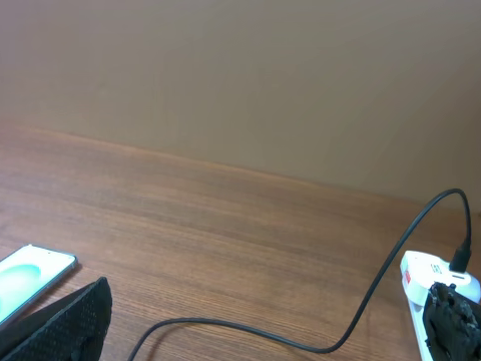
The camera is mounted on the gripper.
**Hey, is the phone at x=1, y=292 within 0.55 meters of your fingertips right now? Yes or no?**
yes

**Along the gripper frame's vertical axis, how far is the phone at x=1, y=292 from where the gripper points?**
0.149 meters down

